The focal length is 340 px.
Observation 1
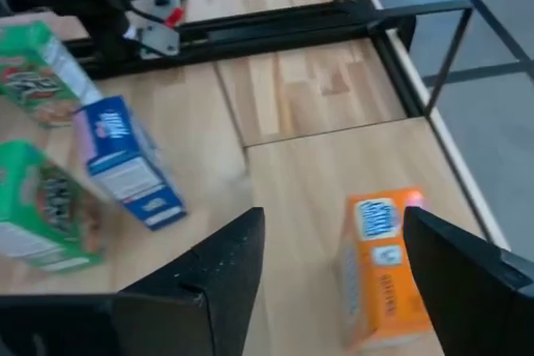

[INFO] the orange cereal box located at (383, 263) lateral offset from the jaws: 0.9 inches right
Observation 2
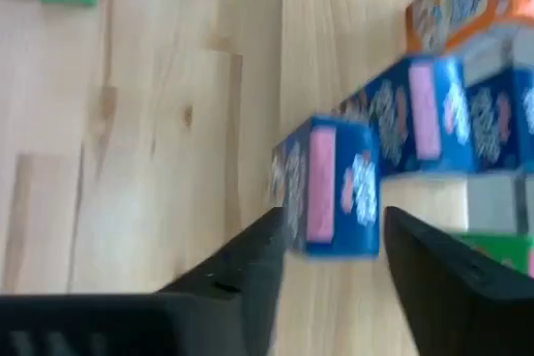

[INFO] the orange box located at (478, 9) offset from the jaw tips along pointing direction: 7.6 inches
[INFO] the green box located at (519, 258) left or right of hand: right
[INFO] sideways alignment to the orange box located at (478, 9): 4.7 inches right
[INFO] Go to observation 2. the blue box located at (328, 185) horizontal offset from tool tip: 0.1 inches left
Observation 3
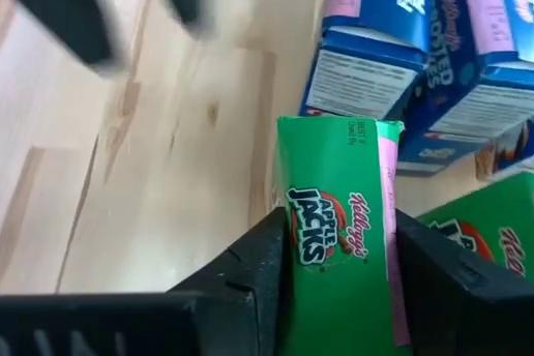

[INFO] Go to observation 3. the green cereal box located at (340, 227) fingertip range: 0.9 inches
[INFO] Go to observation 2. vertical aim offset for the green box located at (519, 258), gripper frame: 2.9 inches down
